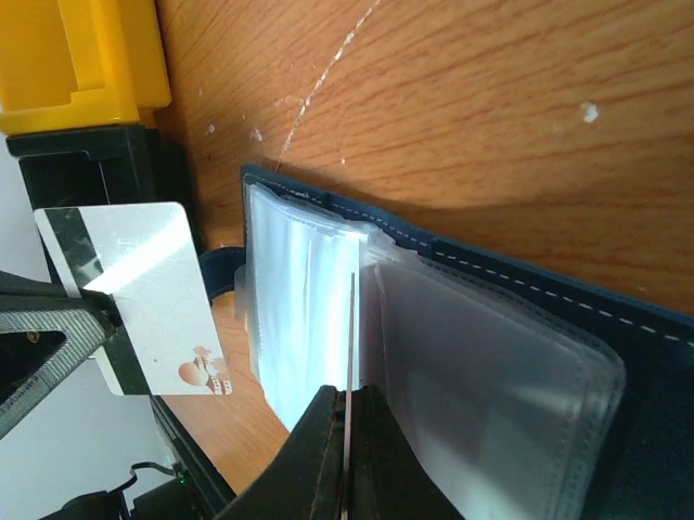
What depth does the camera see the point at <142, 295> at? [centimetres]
Depth: 15.6 cm.

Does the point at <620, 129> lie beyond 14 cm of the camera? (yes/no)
No

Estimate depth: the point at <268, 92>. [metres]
Approximately 0.147 m.

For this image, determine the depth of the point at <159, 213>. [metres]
It's roughly 0.140 m from the lens.

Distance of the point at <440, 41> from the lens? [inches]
I'd estimate 3.4 in.

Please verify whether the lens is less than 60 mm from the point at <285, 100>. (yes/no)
No

